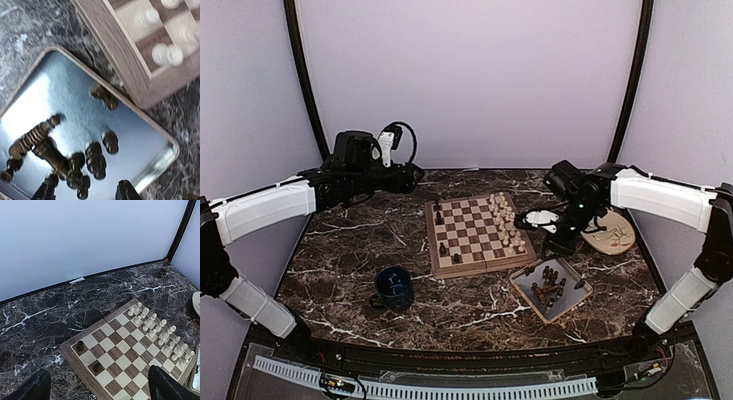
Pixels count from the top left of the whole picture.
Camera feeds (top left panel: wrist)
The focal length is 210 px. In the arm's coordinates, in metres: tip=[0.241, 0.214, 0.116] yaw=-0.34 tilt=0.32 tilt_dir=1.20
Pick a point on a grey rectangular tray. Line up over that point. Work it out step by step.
Grey rectangular tray: pixel (60, 91)
Where the gripper would land: (84, 126)
Error right in the picture ≈ -0.023 m
Error up in the picture ≈ 0.034 m
Picture right, in the arm's axes = (cos(yaw), sin(yaw)) = (cos(-0.34), sin(-0.34)) = (0.943, -0.333)
Picture up, in the arm's axes = (-sin(yaw), cos(yaw)) = (0.333, 0.943)
Move = error right * picture right + error up * picture up = -0.023 * (0.943, -0.333) + 0.034 * (0.333, 0.943) = (-0.010, 0.040) m
Goal = tip + move = (0.241, 0.214) + (-0.010, 0.040) = (0.231, 0.254) m
Length of the move = sqrt((-0.010)^2 + 0.040^2) = 0.041 m
Lined up to begin with (within 0.02 m)? 0.041 >= 0.02, so no
